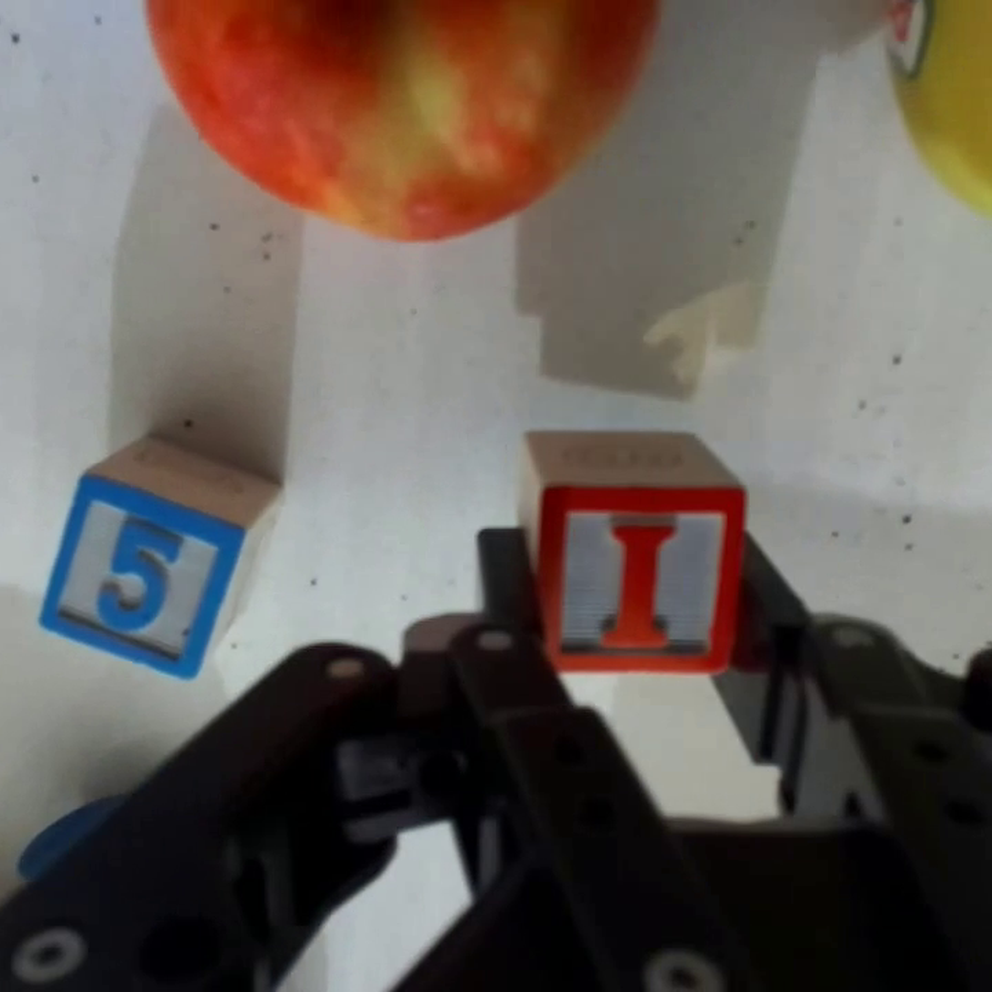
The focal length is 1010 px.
If this image were shown on a transparent display and viewed from its back, is the red-yellow apple near <403, 112> to the left or right of the wooden cube near <630, 511>?
Right
Turning the picture a quarter turn counterclockwise, is the red-yellow apple near <403, 112> then above or below the wooden cube near <630, 511>?
Below
Sorting the wooden cube near <630, 511> and the red-yellow apple near <403, 112> by pixel row counted from the top, largest first, which ends up first in the list: the red-yellow apple near <403, 112> or the wooden cube near <630, 511>?
The wooden cube
